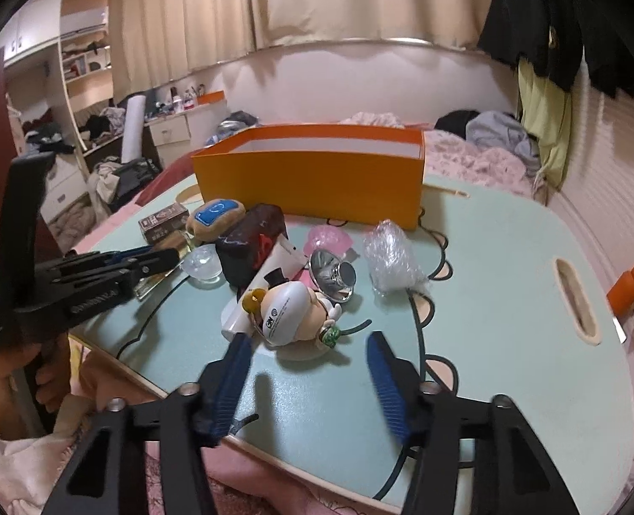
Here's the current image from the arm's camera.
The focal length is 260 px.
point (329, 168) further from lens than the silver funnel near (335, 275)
yes
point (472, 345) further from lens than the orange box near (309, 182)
no
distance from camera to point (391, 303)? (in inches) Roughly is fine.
It's about 6 in away.
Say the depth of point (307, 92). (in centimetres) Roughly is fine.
I'd say 137 cm.
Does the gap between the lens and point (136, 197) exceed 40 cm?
yes
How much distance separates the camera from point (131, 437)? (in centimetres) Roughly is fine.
Looks like 5 cm.
